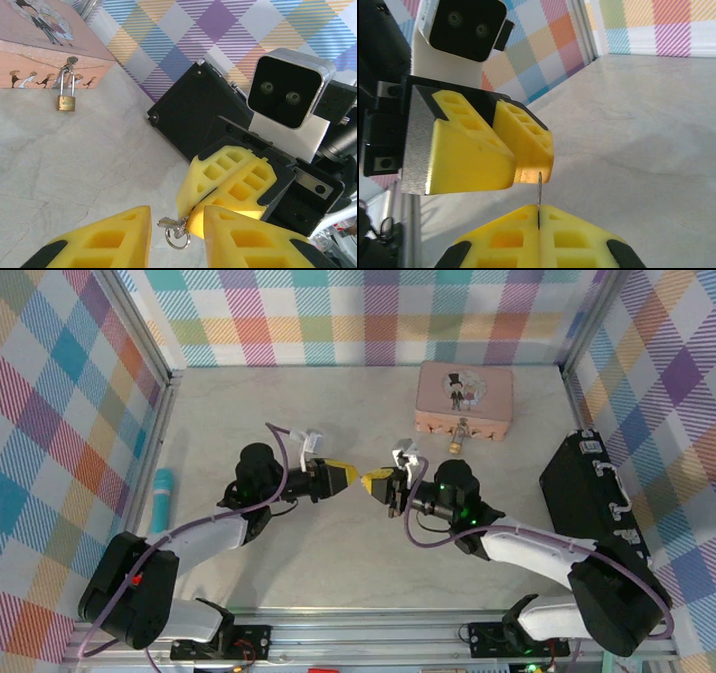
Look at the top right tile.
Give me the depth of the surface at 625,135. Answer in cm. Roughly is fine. 41 cm
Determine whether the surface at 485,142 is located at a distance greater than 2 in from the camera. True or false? True
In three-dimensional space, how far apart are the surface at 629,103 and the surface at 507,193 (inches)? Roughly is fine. 13 in
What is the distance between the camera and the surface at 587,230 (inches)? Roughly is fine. 3 in
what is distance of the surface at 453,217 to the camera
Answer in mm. 424 mm
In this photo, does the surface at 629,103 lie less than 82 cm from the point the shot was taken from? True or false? True
